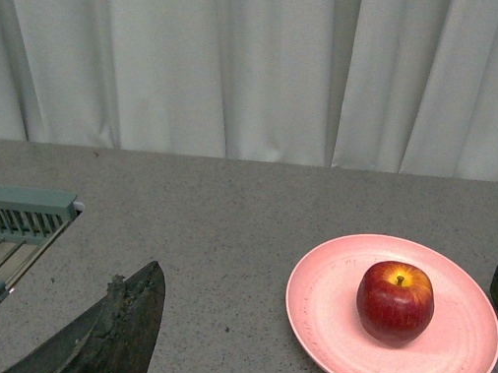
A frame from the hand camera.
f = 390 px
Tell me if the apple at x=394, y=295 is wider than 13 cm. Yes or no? no
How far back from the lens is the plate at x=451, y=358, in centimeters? Depth: 40.1 cm.
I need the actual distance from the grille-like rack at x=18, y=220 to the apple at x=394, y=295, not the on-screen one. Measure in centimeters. Somewhere around 57.9 cm.
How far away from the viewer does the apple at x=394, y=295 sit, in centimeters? I'd say 37.7 cm.
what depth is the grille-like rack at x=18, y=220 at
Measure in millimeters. The depth is 611 mm.
